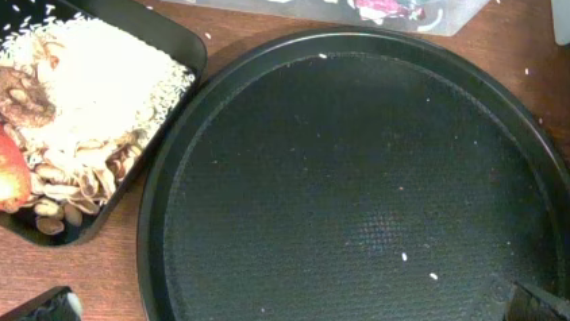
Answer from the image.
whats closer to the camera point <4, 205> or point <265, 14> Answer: point <4, 205>
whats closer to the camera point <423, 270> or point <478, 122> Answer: point <423, 270>
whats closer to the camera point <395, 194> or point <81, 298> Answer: point <81, 298>
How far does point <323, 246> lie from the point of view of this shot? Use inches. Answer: 13.4
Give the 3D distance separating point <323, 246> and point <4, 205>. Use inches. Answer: 8.7
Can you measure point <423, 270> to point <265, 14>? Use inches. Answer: 10.3
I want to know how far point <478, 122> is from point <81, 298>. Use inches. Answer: 14.1
